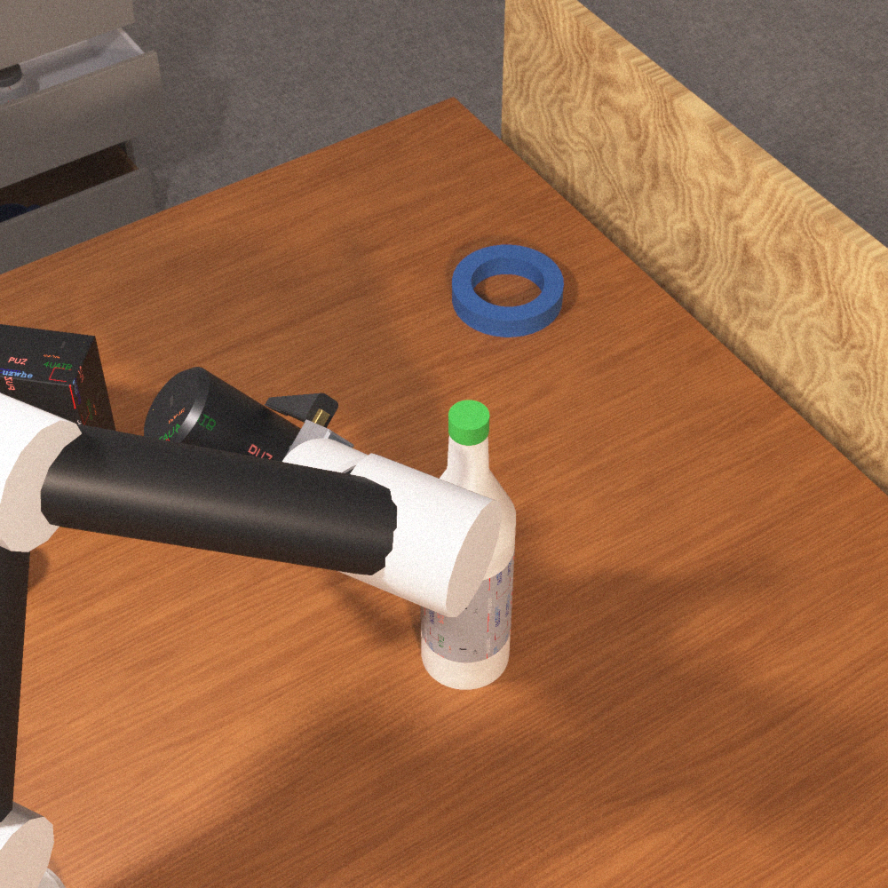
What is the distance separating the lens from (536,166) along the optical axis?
6.629 feet

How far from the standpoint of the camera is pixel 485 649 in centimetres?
136.0

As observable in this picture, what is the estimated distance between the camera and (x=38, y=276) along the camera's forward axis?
1746 millimetres

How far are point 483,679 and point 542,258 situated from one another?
522mm

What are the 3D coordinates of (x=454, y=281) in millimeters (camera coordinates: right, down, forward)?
(11, -169, 1705)

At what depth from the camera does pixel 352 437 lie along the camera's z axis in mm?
1592

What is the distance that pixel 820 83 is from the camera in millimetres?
3451

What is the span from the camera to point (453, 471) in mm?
1231

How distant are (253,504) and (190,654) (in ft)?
1.412

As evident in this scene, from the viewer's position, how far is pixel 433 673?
1.400m

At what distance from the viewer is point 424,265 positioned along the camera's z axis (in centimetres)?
175.7

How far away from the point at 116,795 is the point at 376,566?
1.291 ft

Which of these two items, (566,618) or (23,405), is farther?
(566,618)

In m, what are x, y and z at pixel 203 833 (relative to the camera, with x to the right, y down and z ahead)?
(-0.191, 0.309, 1.307)

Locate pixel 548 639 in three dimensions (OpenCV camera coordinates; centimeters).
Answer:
(9.1, 17.0, 143.2)

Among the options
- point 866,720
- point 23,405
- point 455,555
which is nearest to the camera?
point 23,405

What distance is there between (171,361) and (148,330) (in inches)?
2.10

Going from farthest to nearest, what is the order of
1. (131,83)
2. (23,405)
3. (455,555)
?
(131,83)
(455,555)
(23,405)

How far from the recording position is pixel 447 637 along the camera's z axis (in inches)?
53.02

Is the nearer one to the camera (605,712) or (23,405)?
(23,405)

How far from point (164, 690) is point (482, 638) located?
0.912ft

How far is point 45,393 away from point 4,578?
44.6cm

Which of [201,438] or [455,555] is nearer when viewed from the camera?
[455,555]
